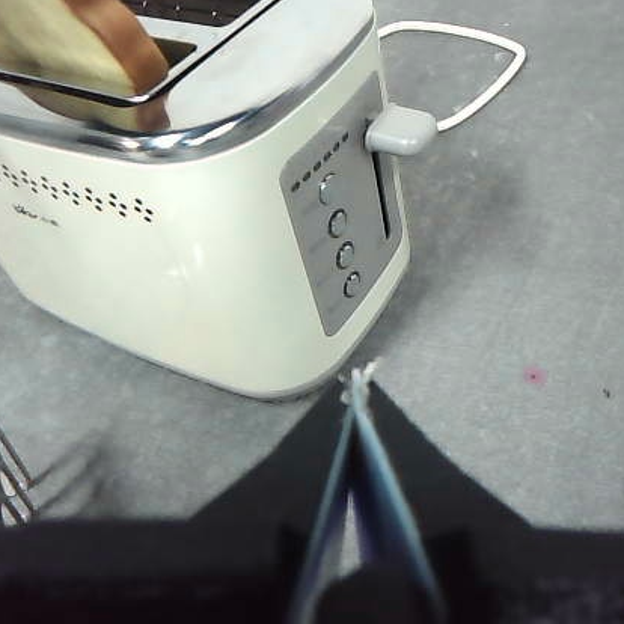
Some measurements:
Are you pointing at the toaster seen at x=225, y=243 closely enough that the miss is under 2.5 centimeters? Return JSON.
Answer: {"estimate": false}
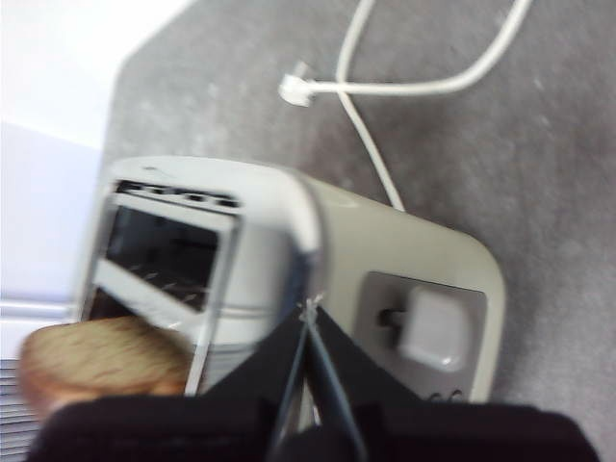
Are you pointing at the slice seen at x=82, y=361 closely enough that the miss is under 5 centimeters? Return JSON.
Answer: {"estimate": false}
